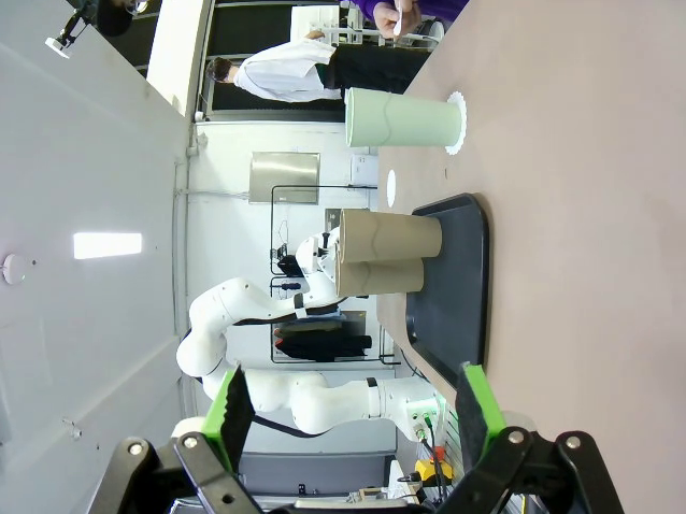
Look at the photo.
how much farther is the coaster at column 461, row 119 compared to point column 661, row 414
34.5 centimeters
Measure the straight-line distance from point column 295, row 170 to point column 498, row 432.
429.6 centimeters
